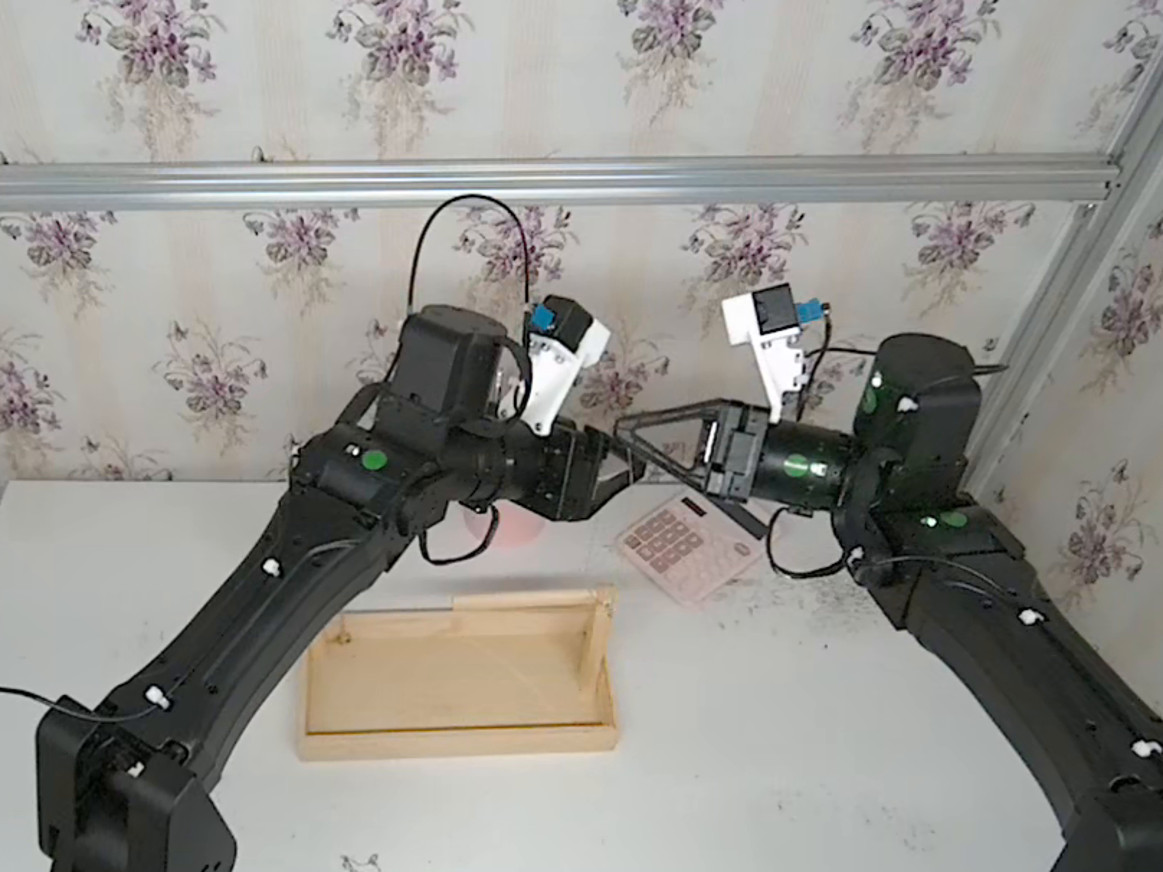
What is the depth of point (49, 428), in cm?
119.5
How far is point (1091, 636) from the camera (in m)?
1.062
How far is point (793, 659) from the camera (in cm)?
109.5
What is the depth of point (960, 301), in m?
1.094
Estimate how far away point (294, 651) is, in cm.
57.8
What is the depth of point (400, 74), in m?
0.922
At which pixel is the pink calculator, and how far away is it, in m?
(685, 546), 1.159 m
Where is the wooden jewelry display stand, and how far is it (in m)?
(533, 674), 1.067 m
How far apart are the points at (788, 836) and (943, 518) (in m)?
0.404
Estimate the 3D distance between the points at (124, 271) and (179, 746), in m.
0.691
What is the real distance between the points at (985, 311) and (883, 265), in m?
0.127
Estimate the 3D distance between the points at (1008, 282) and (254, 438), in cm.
81.5
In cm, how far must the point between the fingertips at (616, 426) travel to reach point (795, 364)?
12.6
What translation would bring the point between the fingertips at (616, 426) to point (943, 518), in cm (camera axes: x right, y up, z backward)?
18.1, -7.3, 11.0
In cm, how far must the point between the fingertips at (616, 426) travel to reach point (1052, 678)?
32.7
